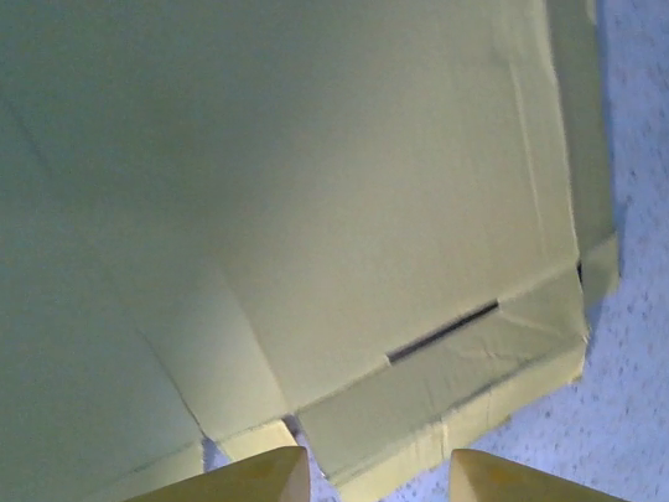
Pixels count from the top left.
The box located at (340, 205) lies to the gripper's left.
The gripper's vertical error to the box located at (340, 205), expressed in its own frame, is 2.5cm up.
The depth at the box located at (340, 205) is 16.6cm.
